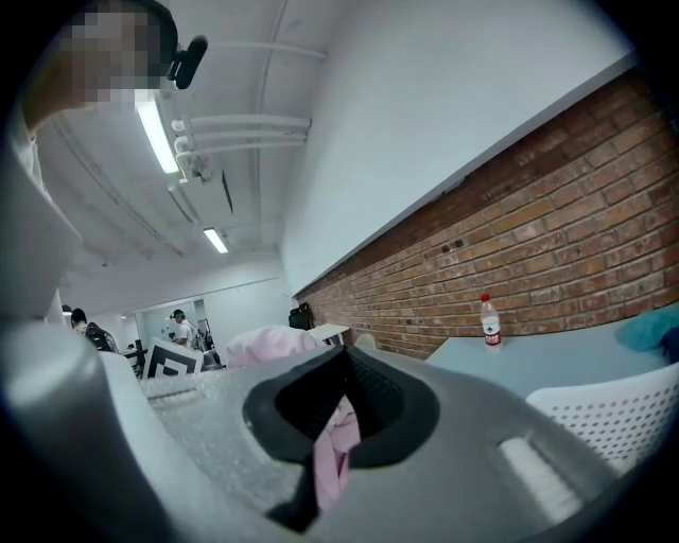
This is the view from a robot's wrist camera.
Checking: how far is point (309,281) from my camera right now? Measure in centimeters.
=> 224.6 cm.
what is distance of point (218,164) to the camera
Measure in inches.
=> 63.1 in.
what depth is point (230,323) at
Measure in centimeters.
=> 354.8 cm.
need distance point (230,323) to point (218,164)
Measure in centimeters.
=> 366.4 cm.
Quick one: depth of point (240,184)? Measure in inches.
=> 81.5 in.
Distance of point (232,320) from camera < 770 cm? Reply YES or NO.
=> YES.
